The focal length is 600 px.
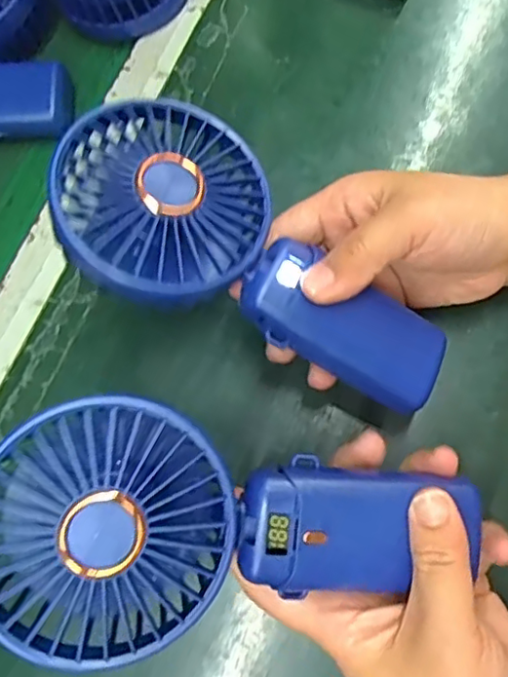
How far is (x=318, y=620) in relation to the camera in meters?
0.237

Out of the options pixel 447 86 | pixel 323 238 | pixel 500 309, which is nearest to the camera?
pixel 323 238

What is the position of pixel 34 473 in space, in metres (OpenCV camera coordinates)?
(-0.072, 0.044, 0.209)

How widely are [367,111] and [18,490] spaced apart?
0.881 feet

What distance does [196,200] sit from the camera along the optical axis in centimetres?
23.8

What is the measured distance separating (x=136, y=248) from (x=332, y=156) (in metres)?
0.158

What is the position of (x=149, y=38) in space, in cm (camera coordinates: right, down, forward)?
(-6.7, -19.3, 37.5)

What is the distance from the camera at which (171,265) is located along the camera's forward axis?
234 mm

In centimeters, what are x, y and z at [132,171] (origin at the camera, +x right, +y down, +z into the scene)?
(-4.8, -6.7, 23.7)

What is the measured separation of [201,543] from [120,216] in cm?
12.3

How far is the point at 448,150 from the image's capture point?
331 millimetres

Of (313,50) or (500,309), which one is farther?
(313,50)

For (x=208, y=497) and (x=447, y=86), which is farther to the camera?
(x=447, y=86)

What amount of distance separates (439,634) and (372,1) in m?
0.352

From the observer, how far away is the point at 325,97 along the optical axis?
0.349 m

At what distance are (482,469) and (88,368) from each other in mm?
209

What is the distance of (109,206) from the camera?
231mm

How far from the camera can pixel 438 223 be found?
23.8 centimetres

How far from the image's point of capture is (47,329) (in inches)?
12.93

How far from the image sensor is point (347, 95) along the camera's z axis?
34.6 centimetres

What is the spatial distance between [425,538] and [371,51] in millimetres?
285

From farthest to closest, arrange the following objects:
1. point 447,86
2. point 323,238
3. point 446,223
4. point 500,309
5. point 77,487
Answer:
point 447,86, point 500,309, point 323,238, point 446,223, point 77,487

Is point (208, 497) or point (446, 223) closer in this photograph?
point (208, 497)
